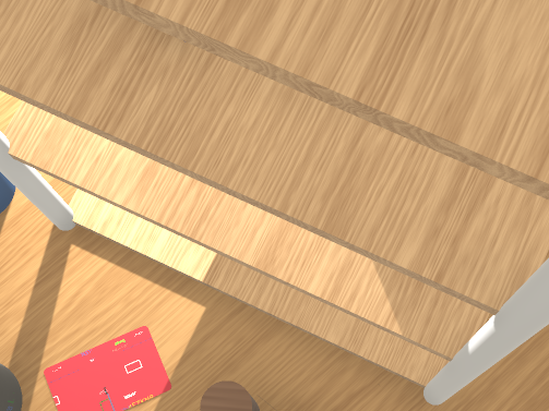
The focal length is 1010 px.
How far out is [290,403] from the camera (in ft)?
2.495

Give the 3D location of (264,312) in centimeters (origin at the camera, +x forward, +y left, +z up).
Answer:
(77.6, 0.8, -8.2)

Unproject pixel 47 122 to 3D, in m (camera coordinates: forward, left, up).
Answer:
(0.641, 0.143, 0.052)

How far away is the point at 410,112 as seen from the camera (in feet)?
0.921

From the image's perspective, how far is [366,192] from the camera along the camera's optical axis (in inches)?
17.59

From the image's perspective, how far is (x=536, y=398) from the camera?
0.752m

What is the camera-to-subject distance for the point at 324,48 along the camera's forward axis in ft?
0.942

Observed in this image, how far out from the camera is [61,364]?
2.547 feet

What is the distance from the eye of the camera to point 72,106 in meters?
0.465

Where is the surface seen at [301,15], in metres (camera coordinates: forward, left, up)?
(0.290, -0.008, 0.054)

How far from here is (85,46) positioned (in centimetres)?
47.3

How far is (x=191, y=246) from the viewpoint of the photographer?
78.5cm
